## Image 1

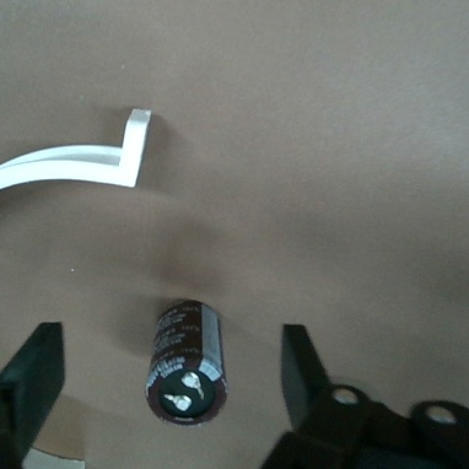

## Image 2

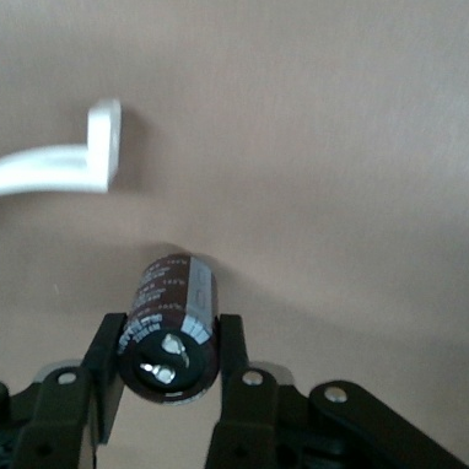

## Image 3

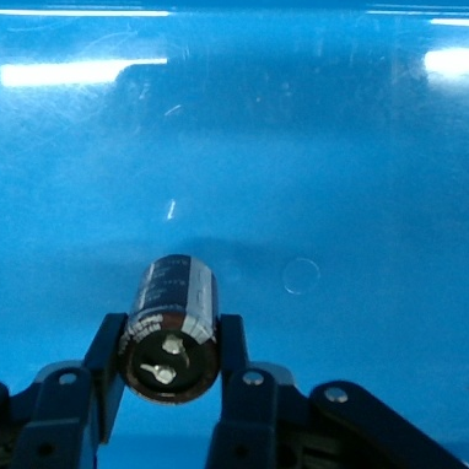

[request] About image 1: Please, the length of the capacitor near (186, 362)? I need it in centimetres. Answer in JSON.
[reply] {"answer_cm": 5.1}
